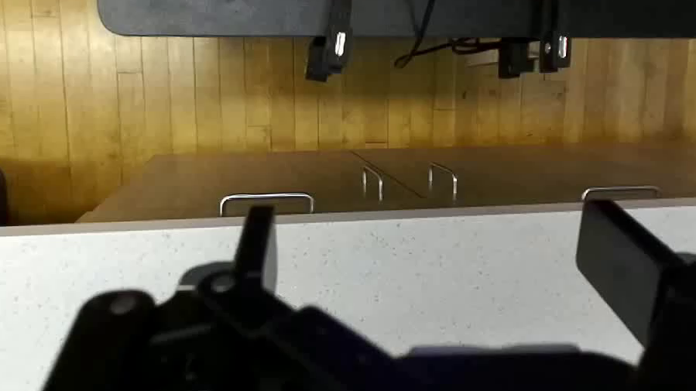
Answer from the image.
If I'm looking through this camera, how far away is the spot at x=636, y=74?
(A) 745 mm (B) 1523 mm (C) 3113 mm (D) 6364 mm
B
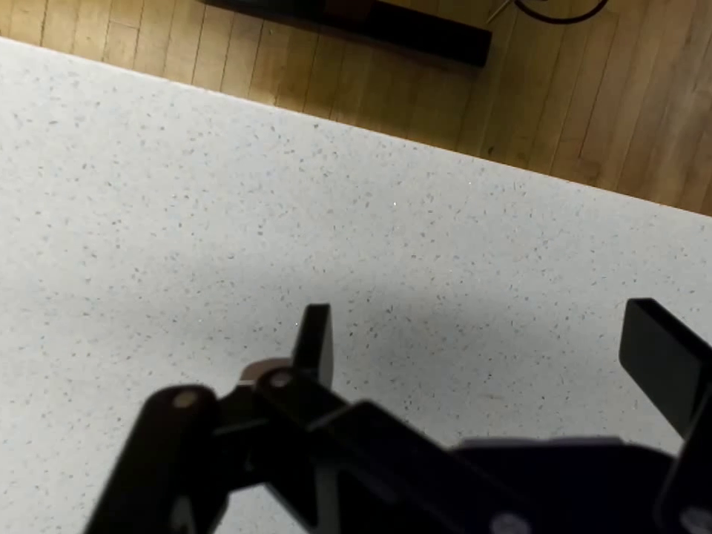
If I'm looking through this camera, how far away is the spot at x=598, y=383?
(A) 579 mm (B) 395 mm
B
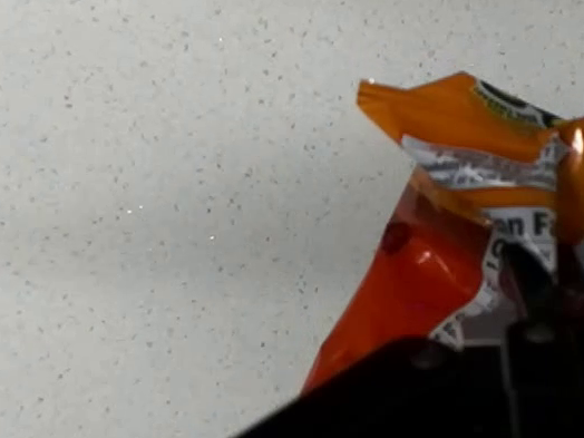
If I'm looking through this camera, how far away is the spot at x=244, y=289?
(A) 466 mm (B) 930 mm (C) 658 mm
A
